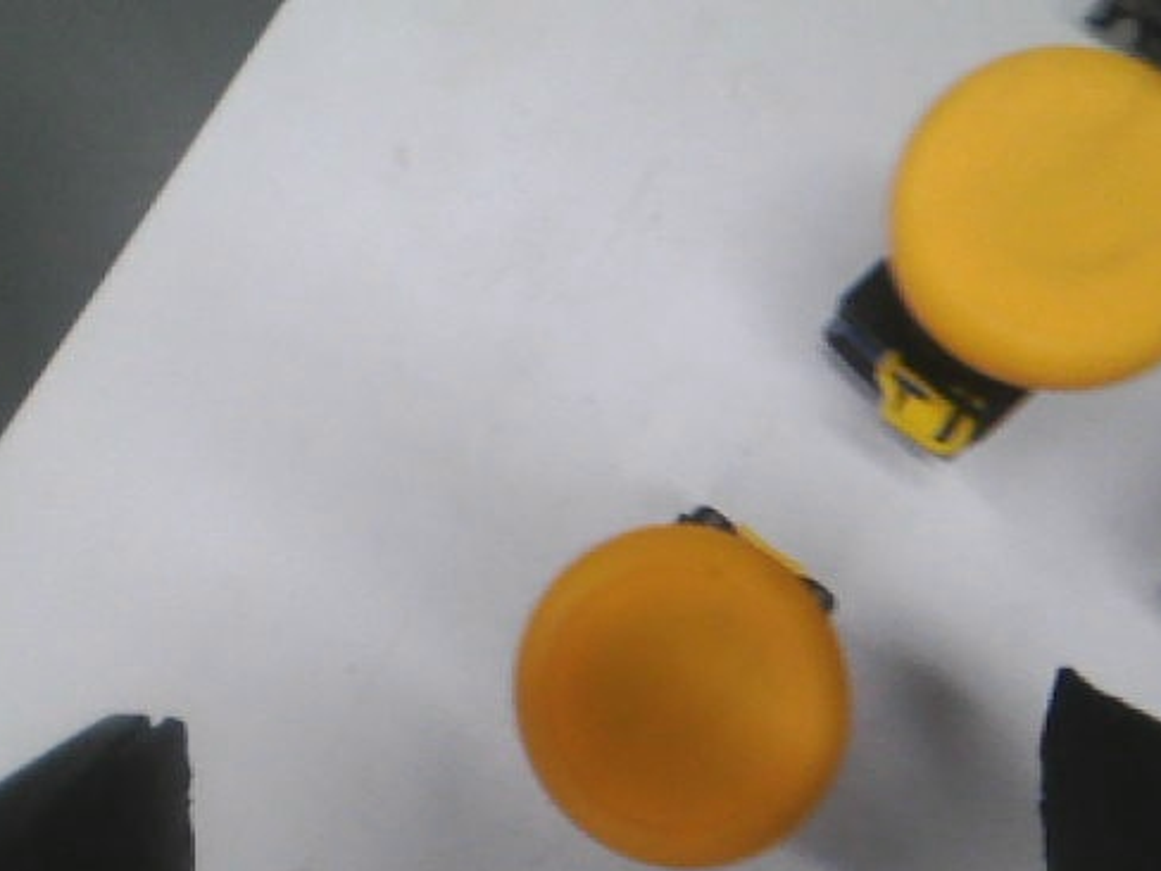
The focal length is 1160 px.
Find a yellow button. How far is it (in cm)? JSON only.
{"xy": [1067, 189], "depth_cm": 13.1}
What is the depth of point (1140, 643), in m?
0.197
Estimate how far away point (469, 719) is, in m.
0.209
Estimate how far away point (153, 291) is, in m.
0.220
